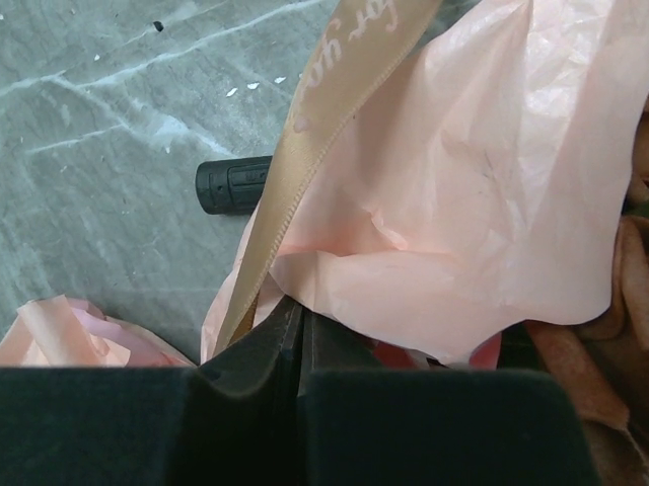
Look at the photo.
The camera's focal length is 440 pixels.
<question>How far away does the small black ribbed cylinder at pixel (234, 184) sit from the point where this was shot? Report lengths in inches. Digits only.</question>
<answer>5.9</answer>
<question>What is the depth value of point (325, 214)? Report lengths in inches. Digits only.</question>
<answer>4.8</answer>
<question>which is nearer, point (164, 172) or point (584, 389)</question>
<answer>point (584, 389)</answer>
